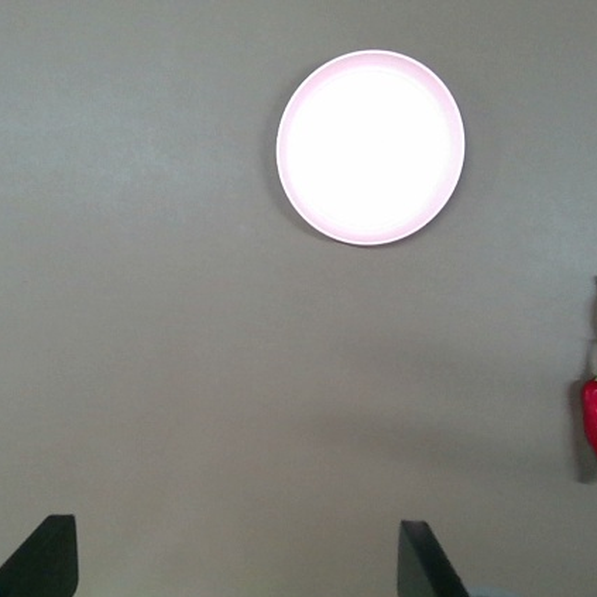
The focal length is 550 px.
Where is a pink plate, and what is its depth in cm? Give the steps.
Position in the image: (370, 146)
Endpoints: (301, 216), (439, 79)
Span in the image = sqrt((439 - 301)^2 + (216 - 79)^2) = 194 px
Real span ≈ 20.0 cm
Distance = focal length * real span / span in the image = 550 * 20.0 / 194 = 56.7 cm
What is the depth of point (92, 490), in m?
0.691
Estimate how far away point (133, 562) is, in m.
0.708
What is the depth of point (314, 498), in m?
0.679
